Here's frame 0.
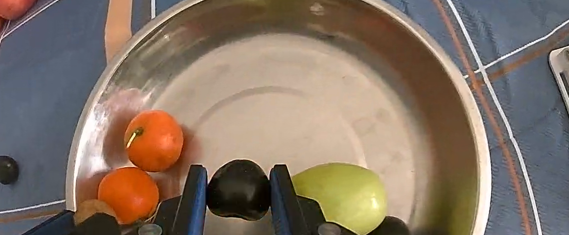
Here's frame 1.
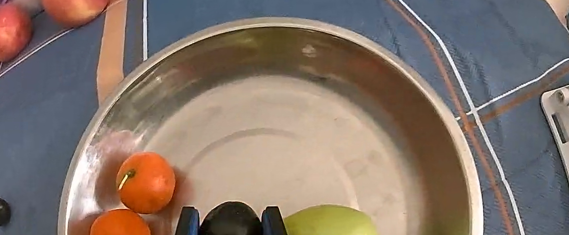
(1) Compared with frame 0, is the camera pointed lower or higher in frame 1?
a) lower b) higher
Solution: b
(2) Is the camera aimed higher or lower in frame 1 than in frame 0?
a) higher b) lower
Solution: a
